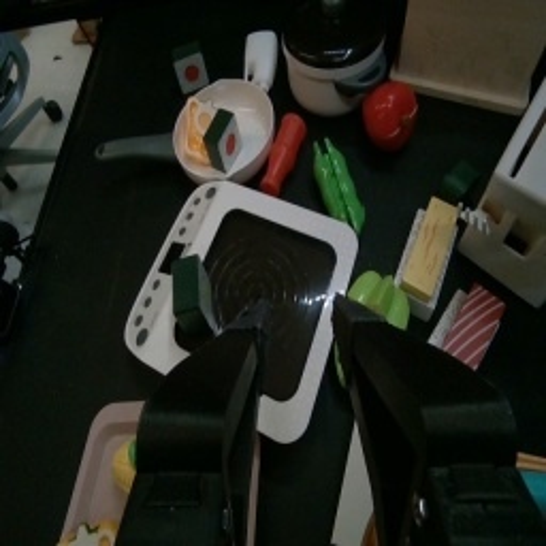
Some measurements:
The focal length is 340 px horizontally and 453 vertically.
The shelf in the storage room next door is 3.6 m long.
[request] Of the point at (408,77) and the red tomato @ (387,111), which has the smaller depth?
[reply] red tomato @ (387,111)
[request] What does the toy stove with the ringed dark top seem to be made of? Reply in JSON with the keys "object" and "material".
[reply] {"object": "toy stove", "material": "plastic"}
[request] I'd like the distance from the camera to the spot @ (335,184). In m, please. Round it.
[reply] 0.33
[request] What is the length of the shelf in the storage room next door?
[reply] 3.6 m
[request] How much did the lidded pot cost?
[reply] Can't tell from the photo.
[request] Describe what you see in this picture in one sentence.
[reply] Your black gripper is above a dark table scattered with toy kitchen items, including a white stove, a small pan, a lidded pot and various pieces of play food.
